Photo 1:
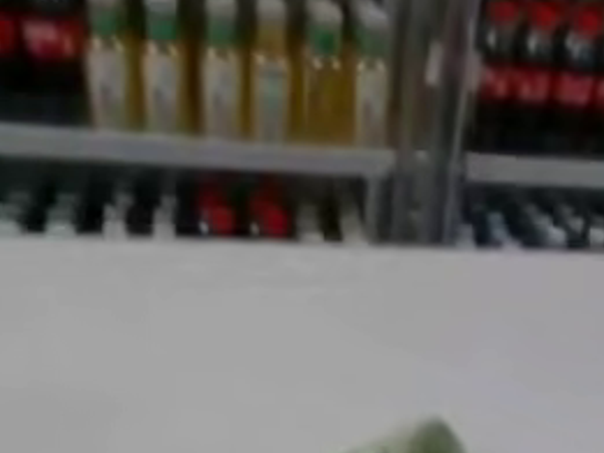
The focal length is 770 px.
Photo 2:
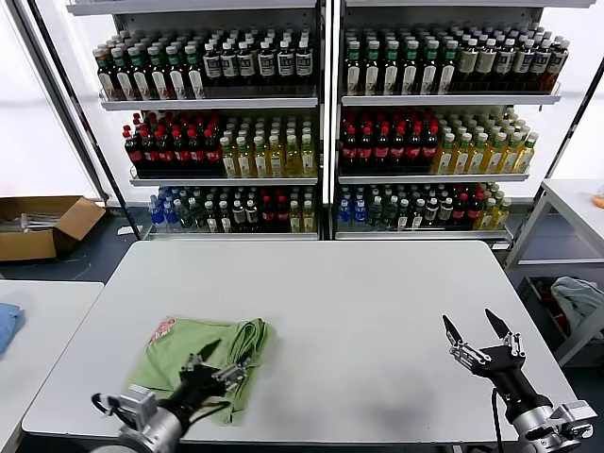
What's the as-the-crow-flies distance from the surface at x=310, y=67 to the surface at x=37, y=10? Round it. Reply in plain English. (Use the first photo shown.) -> 35 centimeters
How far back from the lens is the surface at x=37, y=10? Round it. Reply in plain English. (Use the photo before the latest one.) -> Estimated at 109 centimeters.
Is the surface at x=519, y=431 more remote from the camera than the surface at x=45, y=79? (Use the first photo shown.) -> no
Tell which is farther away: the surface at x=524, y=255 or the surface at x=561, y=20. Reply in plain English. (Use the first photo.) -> Looks like the surface at x=561, y=20.
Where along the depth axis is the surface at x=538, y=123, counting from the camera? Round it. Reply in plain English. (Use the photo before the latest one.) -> Close to 120 centimeters.
